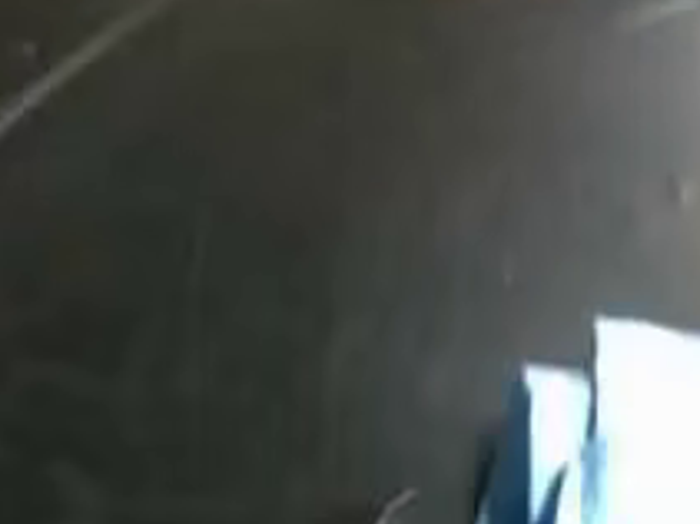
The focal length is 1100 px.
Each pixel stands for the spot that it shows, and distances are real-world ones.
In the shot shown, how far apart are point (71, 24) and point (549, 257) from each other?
262mm

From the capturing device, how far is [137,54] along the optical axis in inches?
18.41

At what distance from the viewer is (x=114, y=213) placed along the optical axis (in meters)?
0.358

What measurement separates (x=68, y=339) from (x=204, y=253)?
1.98 inches

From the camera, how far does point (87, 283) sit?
32.3 cm

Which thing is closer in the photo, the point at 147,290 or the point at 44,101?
the point at 147,290

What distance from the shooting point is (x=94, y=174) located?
0.379 meters

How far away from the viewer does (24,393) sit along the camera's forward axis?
11.15 inches

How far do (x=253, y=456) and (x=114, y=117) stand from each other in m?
0.195

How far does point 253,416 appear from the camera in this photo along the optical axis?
0.272 metres

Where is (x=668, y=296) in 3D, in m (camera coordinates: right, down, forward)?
(0.093, 0.010, 0.310)

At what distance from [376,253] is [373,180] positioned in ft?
0.154

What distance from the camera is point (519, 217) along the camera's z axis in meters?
0.352

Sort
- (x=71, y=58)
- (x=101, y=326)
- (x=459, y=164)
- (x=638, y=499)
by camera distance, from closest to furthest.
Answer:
(x=638, y=499), (x=101, y=326), (x=459, y=164), (x=71, y=58)

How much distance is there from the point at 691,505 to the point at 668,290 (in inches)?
4.24

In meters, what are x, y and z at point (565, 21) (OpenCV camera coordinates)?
(0.103, -0.115, 0.511)

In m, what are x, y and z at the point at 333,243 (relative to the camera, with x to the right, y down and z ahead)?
(-0.004, -0.006, 0.340)

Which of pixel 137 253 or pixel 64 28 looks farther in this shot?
pixel 64 28

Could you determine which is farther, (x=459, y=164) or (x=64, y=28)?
(x=64, y=28)

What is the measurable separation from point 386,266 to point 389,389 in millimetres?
58

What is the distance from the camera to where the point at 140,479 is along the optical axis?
0.255m

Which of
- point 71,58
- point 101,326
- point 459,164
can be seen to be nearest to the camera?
point 101,326

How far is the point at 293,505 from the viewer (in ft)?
0.805
